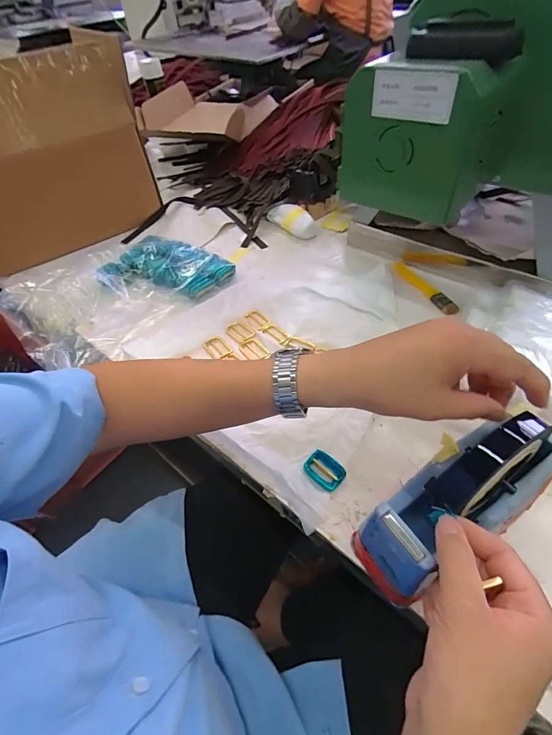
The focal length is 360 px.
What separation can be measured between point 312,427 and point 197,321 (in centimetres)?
25.0

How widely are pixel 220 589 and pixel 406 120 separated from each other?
0.673 m

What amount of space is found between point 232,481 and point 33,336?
0.374 meters

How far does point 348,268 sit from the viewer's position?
0.666m

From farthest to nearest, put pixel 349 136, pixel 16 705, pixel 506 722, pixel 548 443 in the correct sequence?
pixel 349 136
pixel 548 443
pixel 506 722
pixel 16 705

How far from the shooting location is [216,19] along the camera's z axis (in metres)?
1.984

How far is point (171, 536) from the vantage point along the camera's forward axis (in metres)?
0.469

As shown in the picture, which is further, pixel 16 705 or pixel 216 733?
pixel 216 733

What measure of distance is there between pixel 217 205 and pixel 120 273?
32.9 centimetres

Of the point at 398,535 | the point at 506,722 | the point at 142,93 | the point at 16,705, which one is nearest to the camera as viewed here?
the point at 16,705

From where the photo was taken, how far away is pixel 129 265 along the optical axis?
673 millimetres

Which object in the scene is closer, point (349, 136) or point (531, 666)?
point (531, 666)

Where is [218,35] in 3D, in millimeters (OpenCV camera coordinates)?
(-313, -1799, 1947)

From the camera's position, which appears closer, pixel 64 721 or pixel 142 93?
pixel 64 721

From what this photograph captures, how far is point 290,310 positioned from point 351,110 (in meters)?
0.278

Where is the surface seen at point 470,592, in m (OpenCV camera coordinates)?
(0.120, 0.139, 0.222)

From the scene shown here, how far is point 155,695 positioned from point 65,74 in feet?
3.078

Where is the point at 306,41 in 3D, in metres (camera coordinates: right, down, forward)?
(0.132, -1.395, 1.536)

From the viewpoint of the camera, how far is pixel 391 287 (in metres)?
0.608

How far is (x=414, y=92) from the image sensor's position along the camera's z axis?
1.183 feet

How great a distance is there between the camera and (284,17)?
1554 millimetres

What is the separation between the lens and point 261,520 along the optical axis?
0.585m

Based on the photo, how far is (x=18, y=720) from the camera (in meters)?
0.170
